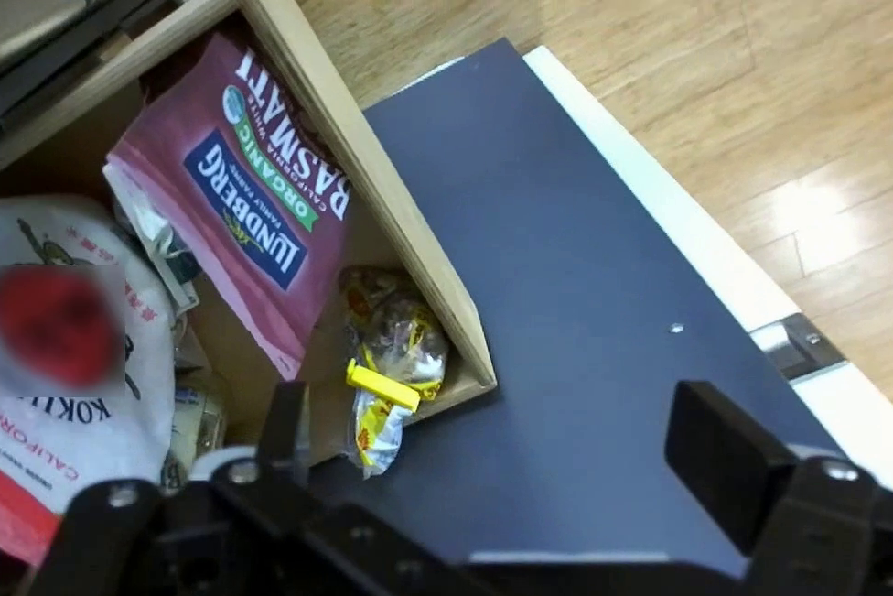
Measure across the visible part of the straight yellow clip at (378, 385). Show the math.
Actual size ≈ 5.8 cm
Edge pixels: (346, 369), (417, 404)
Size in pixels = √((417 − 346)² + (404 − 369)²) = 79 px
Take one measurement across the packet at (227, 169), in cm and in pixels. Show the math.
Actual size ≈ 13.7 cm
Edge pixels: (157, 98), (334, 278)
Size in pixels = √((334 − 157)² + (278 − 98)²) = 252 px
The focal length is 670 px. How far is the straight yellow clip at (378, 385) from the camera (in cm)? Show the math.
Depth = focal length × actual size / size in pixels = 670 × 5.8 / 79 = 49.2 cm
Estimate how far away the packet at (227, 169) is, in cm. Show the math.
Depth = focal length × actual size / size in pixels = 670 × 13.7 / 252 = 36.4 cm
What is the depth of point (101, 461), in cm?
34.7
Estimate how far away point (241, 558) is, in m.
0.116
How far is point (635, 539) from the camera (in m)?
0.406
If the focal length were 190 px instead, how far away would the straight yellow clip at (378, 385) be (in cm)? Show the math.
Depth = focal length × actual size / size in pixels = 190 × 5.8 / 79 = 13.9 cm
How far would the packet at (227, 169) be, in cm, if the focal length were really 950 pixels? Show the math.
Depth = focal length × actual size / size in pixels = 950 × 13.7 / 252 = 51.6 cm
